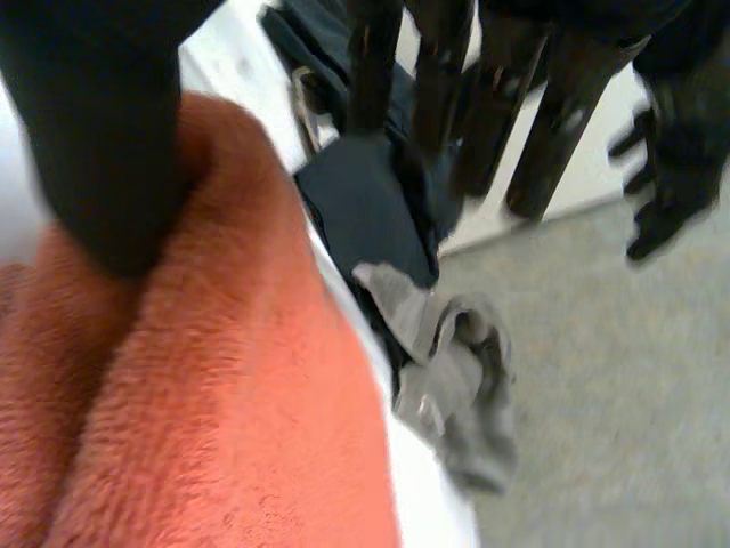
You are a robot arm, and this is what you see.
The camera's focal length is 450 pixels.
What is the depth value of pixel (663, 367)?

62.3cm

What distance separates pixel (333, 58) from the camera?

45.6cm

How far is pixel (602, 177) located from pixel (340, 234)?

61.4cm

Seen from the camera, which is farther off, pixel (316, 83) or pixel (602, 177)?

pixel (602, 177)

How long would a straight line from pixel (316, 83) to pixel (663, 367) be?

59.4cm

